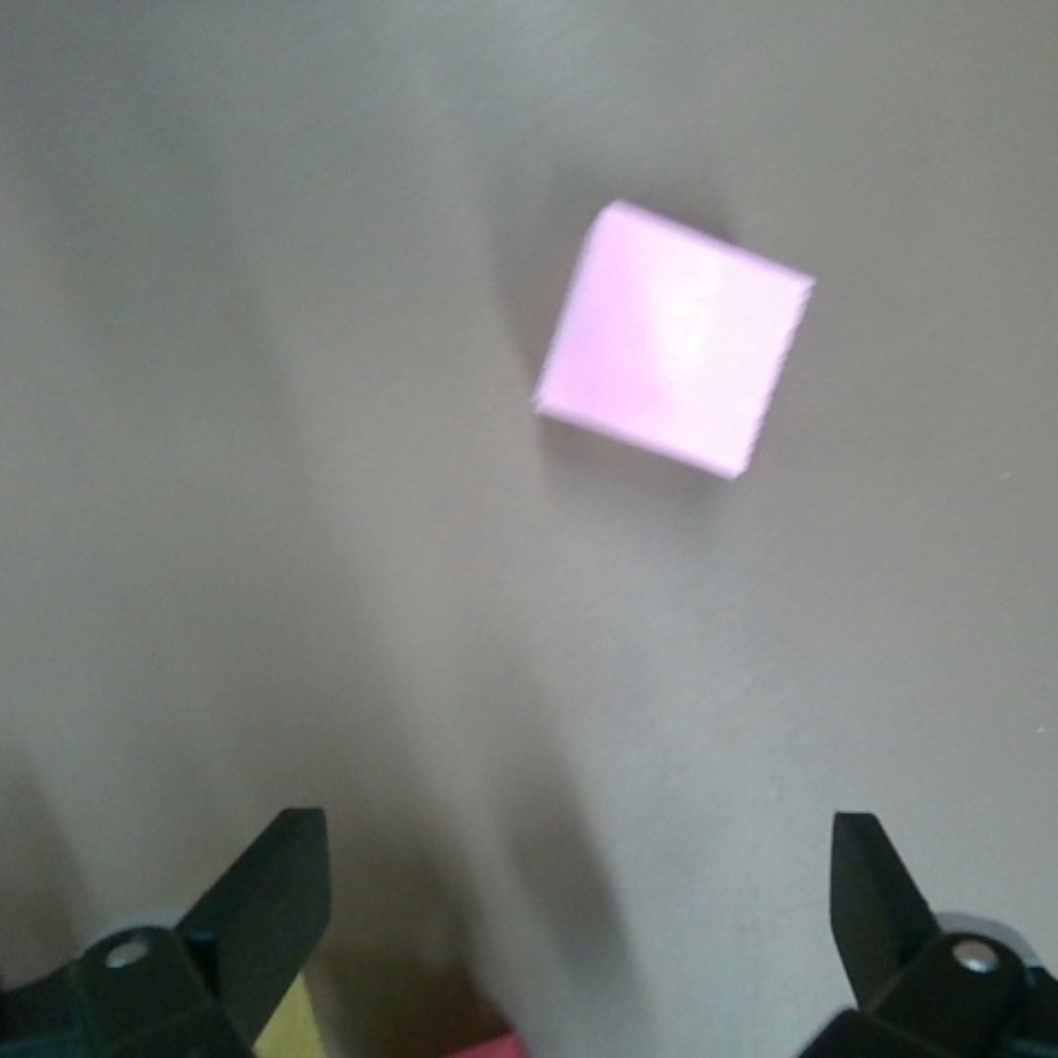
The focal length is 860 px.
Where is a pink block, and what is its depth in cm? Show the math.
Pixel: (677, 325)
Opposite edges: (568, 302), (777, 377)
Size in pixels = sqrt((777 - 568)^2 + (377 - 302)^2) = 222 px
True size: about 6.5 cm
Distance from the camera = focal length * true size / size in pixels = 860 * 6.5 / 222 = 25.2 cm
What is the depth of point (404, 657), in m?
0.315
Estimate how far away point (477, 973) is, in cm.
34.5
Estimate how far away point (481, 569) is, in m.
0.312
